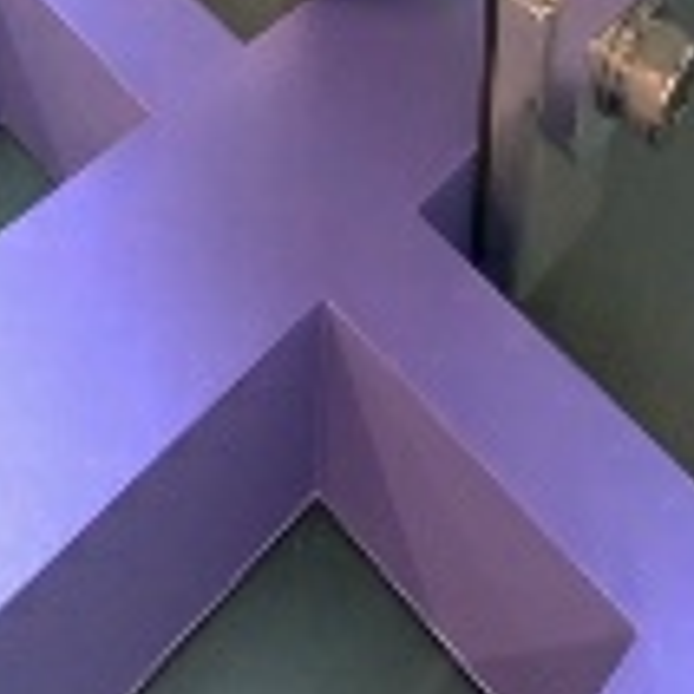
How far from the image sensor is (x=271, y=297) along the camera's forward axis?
0.381 ft

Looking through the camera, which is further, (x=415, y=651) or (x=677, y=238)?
(x=677, y=238)

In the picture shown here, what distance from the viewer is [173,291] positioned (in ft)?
0.379

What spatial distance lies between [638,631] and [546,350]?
2.7cm

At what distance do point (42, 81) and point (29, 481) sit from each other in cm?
6.2

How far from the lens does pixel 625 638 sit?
0.325ft

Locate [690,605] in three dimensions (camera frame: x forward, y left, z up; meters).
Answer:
(0.098, -0.034, -0.019)

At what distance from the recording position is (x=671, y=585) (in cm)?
9.9

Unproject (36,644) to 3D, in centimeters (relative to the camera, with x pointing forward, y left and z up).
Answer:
(10.4, 3.1, -2.3)

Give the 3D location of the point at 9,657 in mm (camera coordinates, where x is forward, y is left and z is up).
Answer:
(102, 33, -23)

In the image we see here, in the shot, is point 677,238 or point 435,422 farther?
point 677,238

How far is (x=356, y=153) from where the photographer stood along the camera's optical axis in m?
0.127

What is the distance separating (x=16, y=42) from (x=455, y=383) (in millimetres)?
81

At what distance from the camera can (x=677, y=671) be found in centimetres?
9.5

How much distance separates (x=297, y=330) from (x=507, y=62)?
0.033m

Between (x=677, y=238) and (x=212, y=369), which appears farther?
(x=677, y=238)

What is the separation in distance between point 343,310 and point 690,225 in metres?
0.075

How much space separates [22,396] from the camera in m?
0.108

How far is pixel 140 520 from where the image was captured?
10.8 cm

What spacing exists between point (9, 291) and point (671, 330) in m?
0.095

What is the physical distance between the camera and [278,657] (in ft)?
0.420
